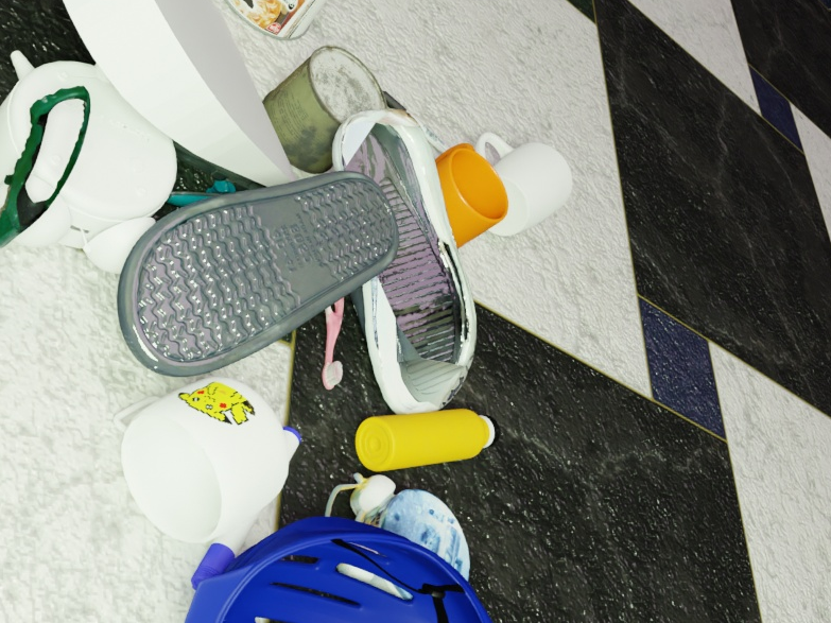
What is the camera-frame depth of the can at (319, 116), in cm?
87.5
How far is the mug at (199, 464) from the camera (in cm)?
62.7
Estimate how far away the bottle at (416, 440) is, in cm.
81.0
